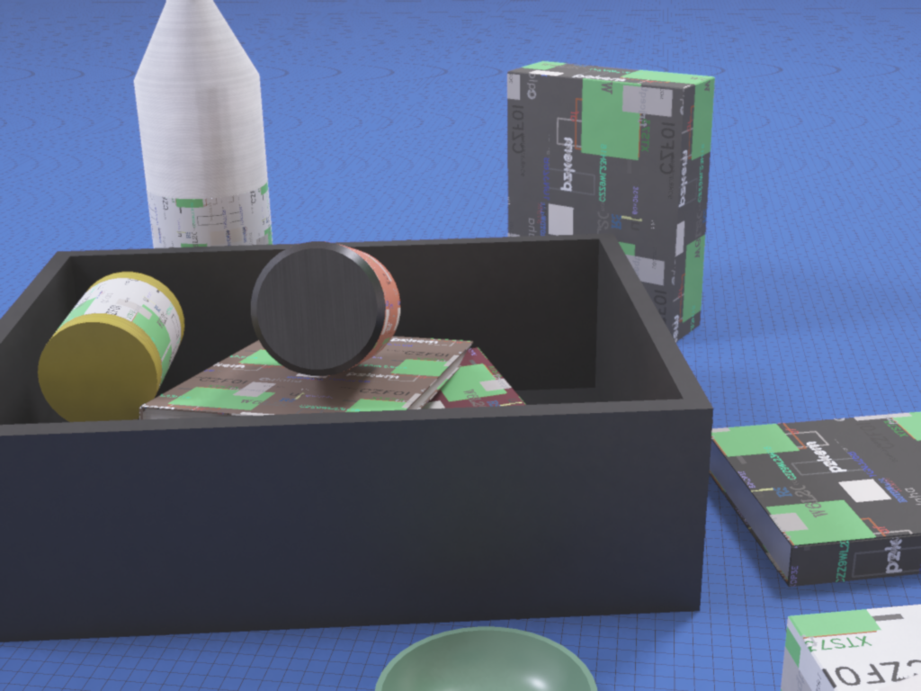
At what distance from the camera does the bottle at (111,350) appear, in mm? A rough figure will do. Digits only.
Answer:
673
For the can at (324,308) and the surface at (575,239), whose distance to the camera is larger?
Answer:
surface at (575,239)
the depth at the box at (616,169), in mm? A rough figure will do. Digits only.
Answer:
973
The surface at (576,539) vs the surface at (294,64), which is nearer the lens?
Answer:
surface at (576,539)
How far are the box at (616,169) and the bottle at (111,350) from each other, in mm? A rough figure will do. Digits only.
Answer:
460
Tell me how far into the scene the surface at (757,177) sits, measured from the camera. (Unit: mm) A rough figure will do. Digits only.
Answer:
1496
How far back from the lens is the surface at (392,663), in mm? A rough figure will do. Digits only.
Answer:
576
What depth does the camera see the surface at (634,543) at, in mm? A rough figure will do. Digits only.
Answer:
635
